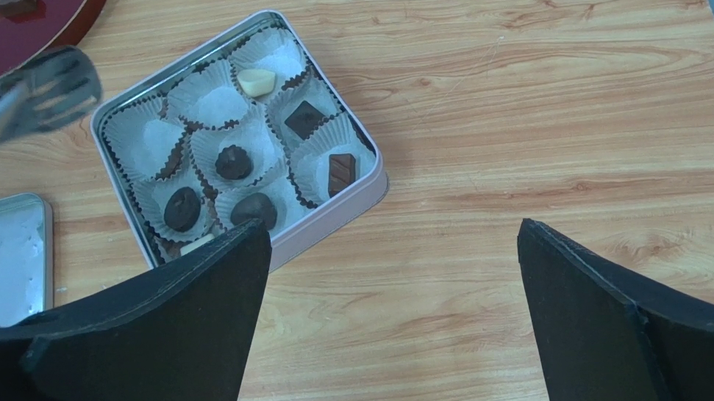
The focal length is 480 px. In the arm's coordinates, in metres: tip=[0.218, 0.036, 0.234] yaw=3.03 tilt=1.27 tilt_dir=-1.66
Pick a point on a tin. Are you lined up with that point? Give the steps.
Tin: pixel (365, 192)
Where the gripper would land if it went straight down: (423, 312)
Error right in the image ≈ -0.041 m
Error up in the image ≈ 0.084 m
Image right, in the arm's axes = (cos(yaw), sin(yaw)) = (cos(3.03), sin(3.03)) = (-0.994, 0.111)
Image up, in the arm's axes = (-sin(yaw), cos(yaw)) = (-0.111, -0.994)
Move = error right × image right + error up × image up = -0.041 × (-0.994, 0.111) + 0.084 × (-0.111, -0.994) = (0.031, -0.088) m
Goal = tip + move = (0.218, 0.036) + (0.031, -0.088) = (0.249, -0.052) m
Distance to move = √(0.031² + (-0.088)²) = 0.093 m
Lined up (within 0.02 m)? 0.093 ≥ 0.02, so no
